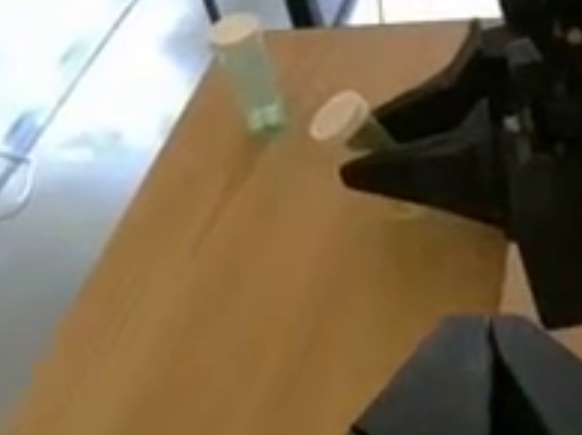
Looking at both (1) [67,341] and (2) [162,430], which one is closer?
(2) [162,430]

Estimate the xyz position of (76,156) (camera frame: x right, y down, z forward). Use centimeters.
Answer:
(-54.2, -15.7, 255.4)

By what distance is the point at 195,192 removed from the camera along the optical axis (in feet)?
1.669

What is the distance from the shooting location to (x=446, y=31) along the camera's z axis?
560 mm

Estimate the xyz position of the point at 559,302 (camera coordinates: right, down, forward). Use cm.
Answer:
(10.2, 3.2, 35.7)

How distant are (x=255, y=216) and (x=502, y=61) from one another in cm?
14.7

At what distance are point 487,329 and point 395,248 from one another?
339mm

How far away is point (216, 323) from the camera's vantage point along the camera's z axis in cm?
43.3

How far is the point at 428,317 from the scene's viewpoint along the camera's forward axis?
400 mm

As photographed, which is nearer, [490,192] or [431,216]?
[490,192]

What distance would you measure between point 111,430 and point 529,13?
0.234 metres

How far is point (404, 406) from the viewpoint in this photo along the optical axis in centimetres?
7.9

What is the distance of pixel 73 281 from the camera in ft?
7.094

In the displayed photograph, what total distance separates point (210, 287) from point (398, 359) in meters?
0.104

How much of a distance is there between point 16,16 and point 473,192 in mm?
3142

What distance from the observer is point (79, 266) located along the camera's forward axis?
2194mm

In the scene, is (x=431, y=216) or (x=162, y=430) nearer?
(x=162, y=430)

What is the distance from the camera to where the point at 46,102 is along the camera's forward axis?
9.257 ft

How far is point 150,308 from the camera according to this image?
0.451 meters

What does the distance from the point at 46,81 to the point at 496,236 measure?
265.0 centimetres

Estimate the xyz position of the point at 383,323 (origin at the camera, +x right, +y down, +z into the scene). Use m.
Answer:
(0.040, 0.044, 0.405)
